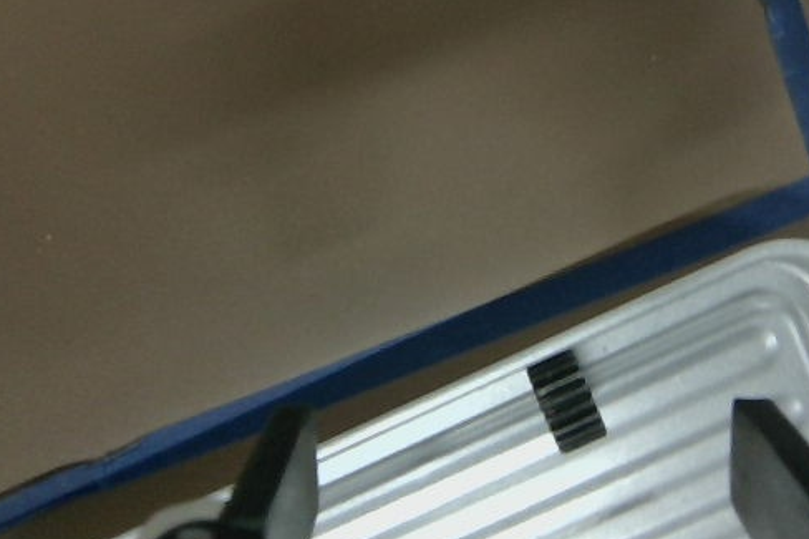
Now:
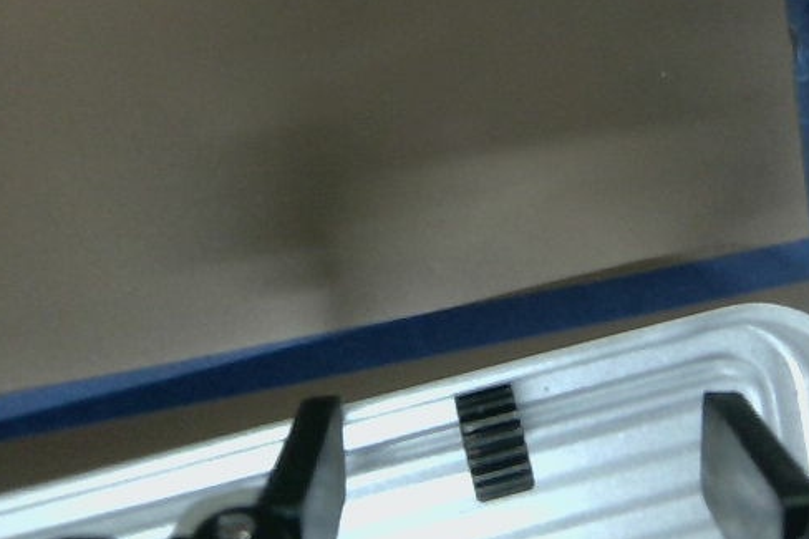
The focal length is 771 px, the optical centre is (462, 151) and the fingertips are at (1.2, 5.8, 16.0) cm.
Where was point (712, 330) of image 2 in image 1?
[740, 272]
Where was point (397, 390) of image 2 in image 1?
[474, 372]
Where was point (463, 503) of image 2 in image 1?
[548, 458]
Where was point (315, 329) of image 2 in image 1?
[396, 332]
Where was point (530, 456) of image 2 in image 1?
[599, 408]
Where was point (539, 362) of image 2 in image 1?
[592, 326]
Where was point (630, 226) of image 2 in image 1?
[651, 194]
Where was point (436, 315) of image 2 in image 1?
[498, 302]
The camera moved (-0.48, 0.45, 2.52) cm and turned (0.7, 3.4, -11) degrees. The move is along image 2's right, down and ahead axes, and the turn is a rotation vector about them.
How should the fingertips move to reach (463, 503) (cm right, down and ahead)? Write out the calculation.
In image 1: (548, 458)
Lens distortion: small
Corrected for the turn = (548, 458) rotated by (-0.7, -3.4, 11) degrees = (441, 475)
Shift in y = 475 − 503 = -28 px
Pixels from centre = 475 − 151 = 324 px
Depth = (focal length × move down − pixels from centre × move ahead) / shift = (771 × 0.45 − 324 × 2.52) / (-28) = (346.95 − 816.48) / (-28) = -469.53 / (-28) = 16.8 cm
Right of the camera = (x − centre x) × depth / focal length = (463 − 462) × 16.8 / 771 = 0.0 cm
Down from the camera = (y − centre y) × depth / focal length = (503 − 151) × 16.8 / 771 = 7.7 cm
Offset = (right, down, depth) − fingertips = (0.0, 7.7, 16.8) − (1.2, 5.8, 16.0) = (-1.2, 1.9, 0.8) cm
Between the fingers? no
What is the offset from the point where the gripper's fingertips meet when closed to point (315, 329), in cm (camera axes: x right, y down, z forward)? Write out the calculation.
In image 1: (396, 332)
Lens distortion: small
Corrected for the turn = (396, 332) rotated by (-0.7, -3.4, 11) degrees = (315, 323)
Shift in y = 323 − 329 = -6 px, too small to triangulate
Depth by eye ≈ 16.5 cm
Right of the camera = (x − centre x) × depth / focal length = (315 − 462) × 16.5 / 771 = -3.1 cm
Down from the camera = (y − centre y) × depth / focal length = (329 − 151) × 16.5 / 771 = 3.8 cm
Offset = (right, down, depth) − fingertips = (-3.1, 3.8, 16.5) − (1.2, 5.8, 16.0) = (-4.3, -2.0, 0.5) cm
Between the fingers? no
